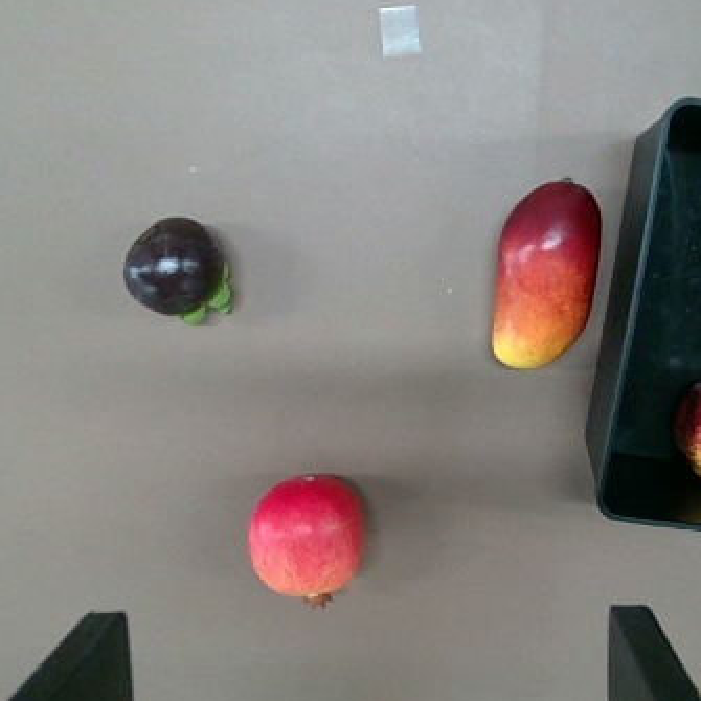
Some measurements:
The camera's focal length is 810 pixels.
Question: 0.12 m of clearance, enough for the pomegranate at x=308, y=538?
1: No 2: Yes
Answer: 2: Yes

